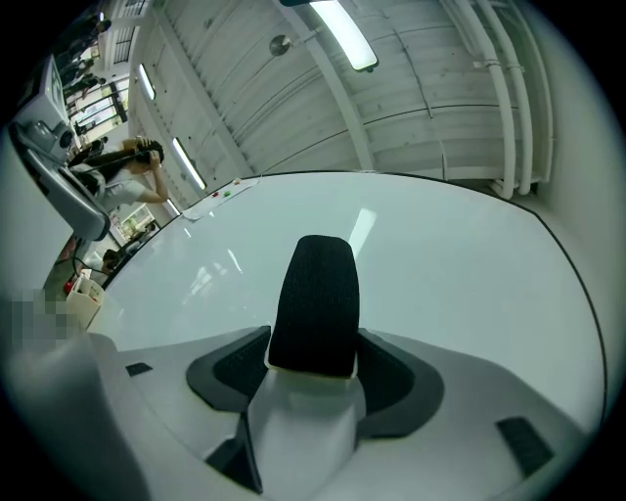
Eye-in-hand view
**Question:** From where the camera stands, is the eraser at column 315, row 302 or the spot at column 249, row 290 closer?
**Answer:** eraser at column 315, row 302

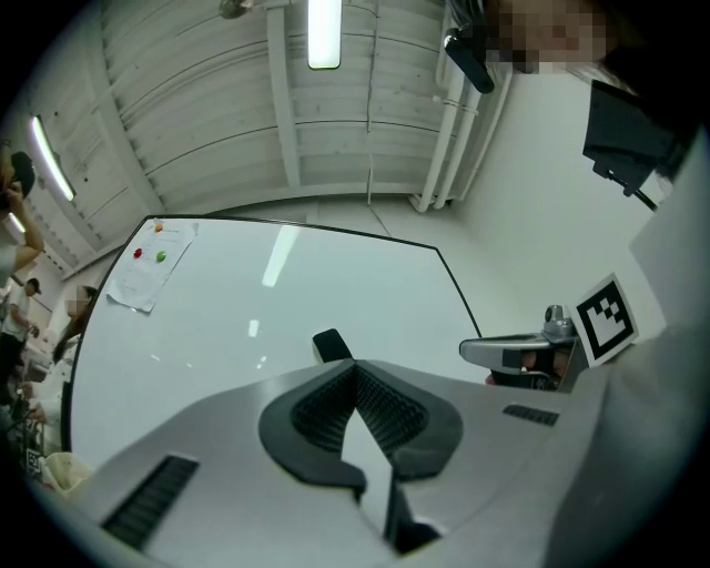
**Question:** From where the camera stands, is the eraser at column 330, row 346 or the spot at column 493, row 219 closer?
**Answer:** eraser at column 330, row 346

